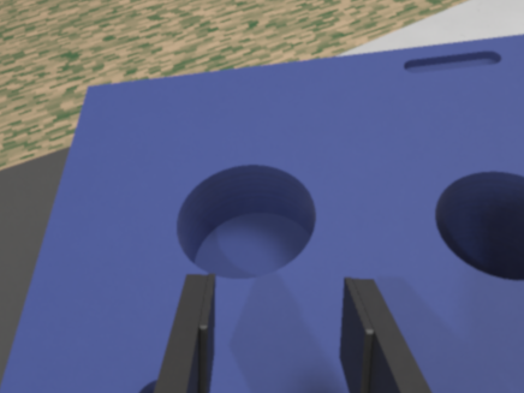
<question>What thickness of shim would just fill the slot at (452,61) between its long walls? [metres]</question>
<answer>0.007 m</answer>
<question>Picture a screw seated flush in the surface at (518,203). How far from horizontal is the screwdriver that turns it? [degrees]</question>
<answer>0 degrees</answer>
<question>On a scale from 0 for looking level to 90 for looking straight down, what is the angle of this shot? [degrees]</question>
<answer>50 degrees</answer>
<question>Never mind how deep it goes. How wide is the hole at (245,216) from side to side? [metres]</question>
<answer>0.038 m</answer>
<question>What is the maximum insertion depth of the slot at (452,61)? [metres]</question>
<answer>0.003 m</answer>
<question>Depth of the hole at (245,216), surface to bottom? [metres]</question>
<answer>0.023 m</answer>
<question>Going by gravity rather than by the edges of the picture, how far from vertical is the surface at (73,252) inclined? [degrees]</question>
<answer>90 degrees</answer>
